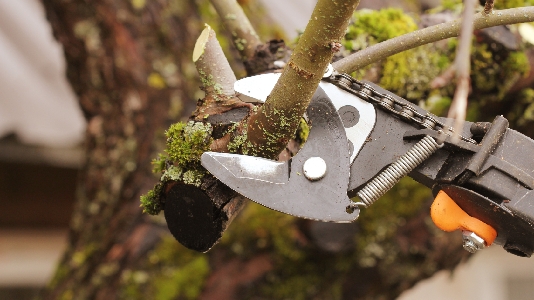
Side to side, the width of the metal chain is about 0.7 cm.
Between the moss clump seen at (179, 160) and the curved steel blade seen at (296, 184), the distance is 6.0 cm.
The distance from the camera to the metal chain is 20.7 cm.
Measured end to end, the moss clump seen at (179, 160) is approximately 5.3 cm.
The coiled metal spring seen at (397, 171) and the metal chain seen at (391, 104) sit about 3.6 cm from each other.
